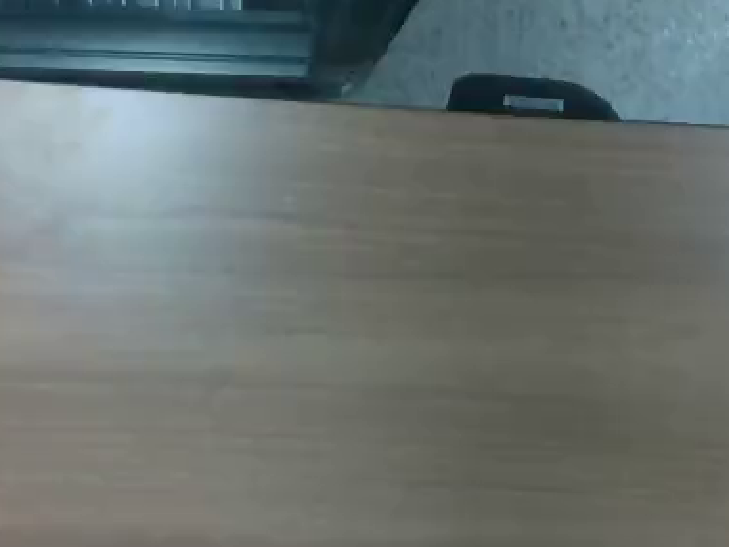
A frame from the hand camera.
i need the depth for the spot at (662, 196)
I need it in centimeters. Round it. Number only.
57

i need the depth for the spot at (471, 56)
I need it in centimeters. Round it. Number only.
128

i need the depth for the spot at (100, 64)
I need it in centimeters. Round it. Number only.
113

